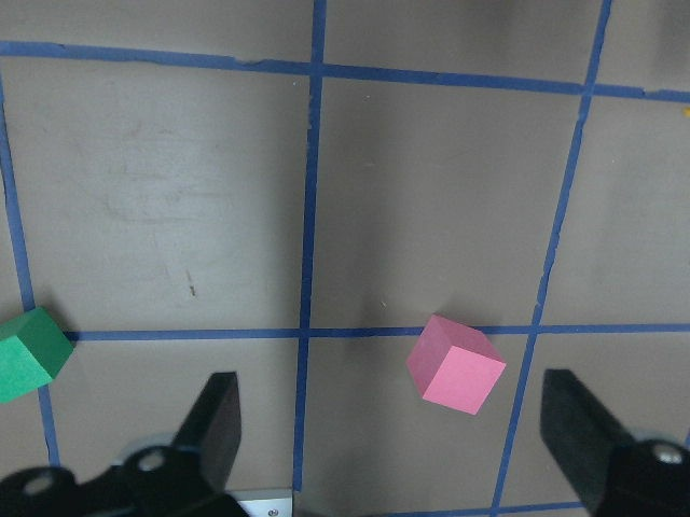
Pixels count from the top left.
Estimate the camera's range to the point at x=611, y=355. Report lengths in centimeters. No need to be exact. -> 55 cm
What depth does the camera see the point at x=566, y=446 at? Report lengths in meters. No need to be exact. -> 0.13 m
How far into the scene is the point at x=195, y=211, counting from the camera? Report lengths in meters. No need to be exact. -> 0.43 m
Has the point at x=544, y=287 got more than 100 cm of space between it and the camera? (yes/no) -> No
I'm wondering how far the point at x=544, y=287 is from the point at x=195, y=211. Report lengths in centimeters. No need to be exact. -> 34 cm
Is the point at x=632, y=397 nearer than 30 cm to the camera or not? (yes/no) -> No
